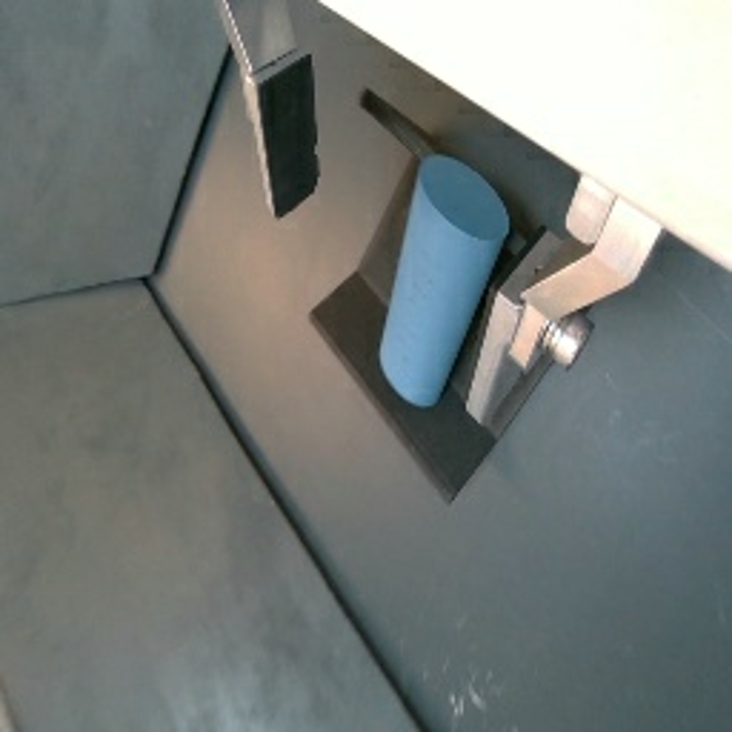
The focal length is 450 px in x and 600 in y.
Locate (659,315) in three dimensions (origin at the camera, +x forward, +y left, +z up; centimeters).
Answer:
(21.5, -14.6, 1.8)

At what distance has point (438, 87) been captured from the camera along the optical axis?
261 mm

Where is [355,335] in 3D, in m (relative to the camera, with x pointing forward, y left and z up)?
(0.274, 0.001, 0.014)

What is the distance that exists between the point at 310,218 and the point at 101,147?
0.611 ft

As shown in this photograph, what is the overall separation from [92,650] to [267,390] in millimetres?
182

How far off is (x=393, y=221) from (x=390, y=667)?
23.0 centimetres

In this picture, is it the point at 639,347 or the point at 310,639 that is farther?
the point at 310,639

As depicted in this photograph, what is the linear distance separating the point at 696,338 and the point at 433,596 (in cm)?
18.5

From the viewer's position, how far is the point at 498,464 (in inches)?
10.31

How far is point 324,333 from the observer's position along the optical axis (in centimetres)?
27.4

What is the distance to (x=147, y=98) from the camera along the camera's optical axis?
34.5cm

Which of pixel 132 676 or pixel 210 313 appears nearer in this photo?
pixel 132 676

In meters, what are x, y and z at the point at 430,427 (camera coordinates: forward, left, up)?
(0.254, -0.041, -0.026)

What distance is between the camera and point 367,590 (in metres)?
0.32

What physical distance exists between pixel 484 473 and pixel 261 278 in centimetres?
19.6

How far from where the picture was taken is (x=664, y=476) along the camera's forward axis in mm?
219

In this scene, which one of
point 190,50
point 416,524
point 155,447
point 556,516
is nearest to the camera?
point 556,516

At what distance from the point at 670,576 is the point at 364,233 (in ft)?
0.73

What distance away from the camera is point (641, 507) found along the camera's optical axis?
0.740 ft

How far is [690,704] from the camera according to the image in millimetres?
222

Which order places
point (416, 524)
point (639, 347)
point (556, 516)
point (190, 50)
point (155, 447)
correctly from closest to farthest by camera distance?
point (639, 347) → point (556, 516) → point (416, 524) → point (190, 50) → point (155, 447)

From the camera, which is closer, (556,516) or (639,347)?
(639,347)

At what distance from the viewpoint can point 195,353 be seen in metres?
0.39
